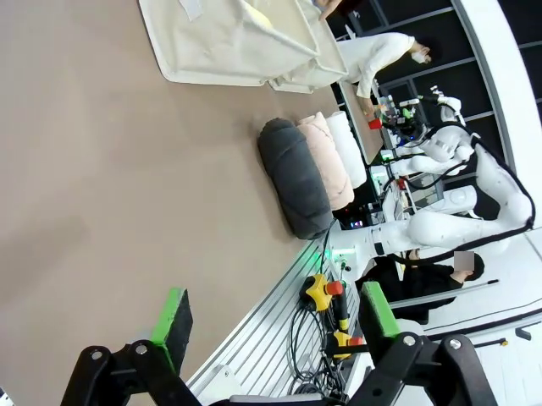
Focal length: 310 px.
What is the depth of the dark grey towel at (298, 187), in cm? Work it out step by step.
Physical span ≈ 21.0 cm
Edge pixels: (271, 120), (319, 237)
Span in the image = √((319 - 271)² + (237 - 120)²) = 126 px
Distance from the camera = focal length · physical span / span in the image = 310 · 21.0 / 126 = 51.7 cm
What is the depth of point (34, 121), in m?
0.195
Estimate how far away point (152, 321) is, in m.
0.259
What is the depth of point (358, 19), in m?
3.615
